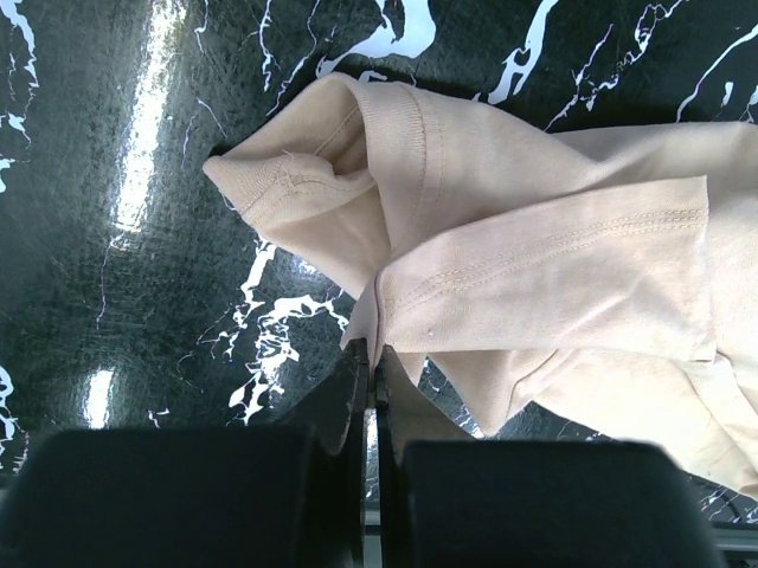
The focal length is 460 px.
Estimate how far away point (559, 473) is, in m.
0.033
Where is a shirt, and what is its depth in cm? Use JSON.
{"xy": [533, 262], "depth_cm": 18.2}
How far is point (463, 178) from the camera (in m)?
0.178
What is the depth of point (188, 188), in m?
0.191
